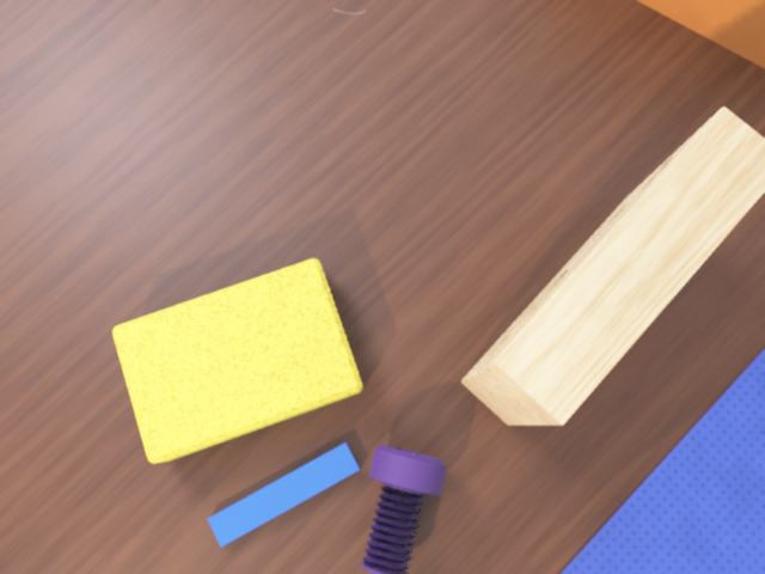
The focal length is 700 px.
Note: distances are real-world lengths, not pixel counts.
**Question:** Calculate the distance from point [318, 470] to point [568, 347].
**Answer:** 134 mm

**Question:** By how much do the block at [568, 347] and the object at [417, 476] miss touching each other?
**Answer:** 31 mm

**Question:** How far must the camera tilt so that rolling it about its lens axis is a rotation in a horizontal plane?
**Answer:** 11 deg

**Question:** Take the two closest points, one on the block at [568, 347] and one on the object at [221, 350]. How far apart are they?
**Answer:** 44 mm

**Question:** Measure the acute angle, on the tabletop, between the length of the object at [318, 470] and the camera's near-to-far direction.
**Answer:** 62 deg

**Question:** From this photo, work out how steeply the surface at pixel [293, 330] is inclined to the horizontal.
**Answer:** 0 deg

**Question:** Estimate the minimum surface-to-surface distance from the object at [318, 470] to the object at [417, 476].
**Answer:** 7 mm

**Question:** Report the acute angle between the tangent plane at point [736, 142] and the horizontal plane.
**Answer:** 0 deg

